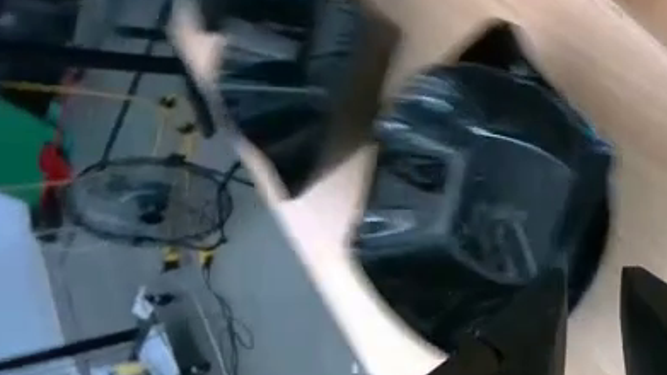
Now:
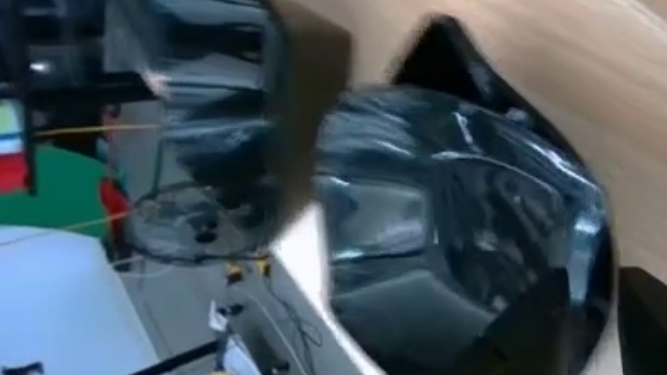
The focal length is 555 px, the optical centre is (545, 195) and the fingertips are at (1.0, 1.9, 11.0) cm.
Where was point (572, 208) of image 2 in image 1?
[582, 192]
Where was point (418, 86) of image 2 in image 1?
[485, 67]
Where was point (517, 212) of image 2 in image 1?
[536, 190]
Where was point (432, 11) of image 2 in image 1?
[493, 16]
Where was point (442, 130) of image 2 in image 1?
[492, 110]
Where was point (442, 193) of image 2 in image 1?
[476, 166]
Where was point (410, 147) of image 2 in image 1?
[462, 121]
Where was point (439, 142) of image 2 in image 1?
[487, 120]
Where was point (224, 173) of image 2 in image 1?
[262, 126]
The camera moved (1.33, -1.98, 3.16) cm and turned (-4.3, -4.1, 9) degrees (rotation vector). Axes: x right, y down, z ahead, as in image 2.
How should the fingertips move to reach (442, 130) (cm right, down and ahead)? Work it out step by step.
Same point in image 1: (492, 110)
Lens distortion: small
With the camera's turn undone = (492, 110) rotated by (4.3, 4.1, -9) degrees = (515, 74)
Disparity in x = 515 - 442 = 73 px
Pixels from centre = 515 - 545 = -30 px
Depth = (focal length × move right - pixels from centre × move ahead) / disparity = (555 × 1.33 - (-30) × 3.16) / 73 = (738.15 - (-94.8)) / 73 = 832.95 / 73 = 11.4 cm
Right of the camera = (x - centre x) × depth / focal length = (442 - 545) × 11.4 / 555 = -2.1 cm
Down from the camera = (y - centre y) × depth / focal length = (130 - 195) × 11.4 / 555 = -1.3 cm
From the fingertips = (right, down, depth) - fingertips = (-2.1, -1.3, 11.4) - (1.0, 1.9, 11.0) = (-3.1, -3.2, 0.4) cm
Would the fingertips close on that exact spot? no
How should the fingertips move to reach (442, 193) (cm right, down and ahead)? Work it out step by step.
Same point in image 1: (476, 166)
Lens distortion: small
With the camera's turn undone = (476, 166) rotated by (4.3, 4.1, -9) degrees = (509, 133)
Disparity in x = 509 - 442 = 67 px
Pixels from centre = 509 - 545 = -36 px
Depth = (focal length × move right - pixels from centre × move ahead) / disparity = (555 × 1.33 - (-36) × 3.16) / 67 = (738.15 - (-113.76)) / 67 = 851.91 / 67 = 12.7 cm
Right of the camera = (x - centre x) × depth / focal length = (442 - 545) × 12.7 / 555 = -2.4 cm
Down from the camera = (y - centre y) × depth / focal length = (193 - 195) × 12.7 / 555 = 0.0 cm
From the fingertips = (right, down, depth) - fingertips = (-2.4, 0.0, 12.7) - (1.0, 1.9, 11.0) = (-3.4, -1.9, 1.7) cm
Would the fingertips close on that exact spot? no
